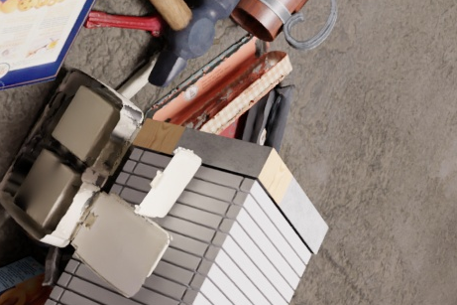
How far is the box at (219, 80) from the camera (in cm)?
97.7
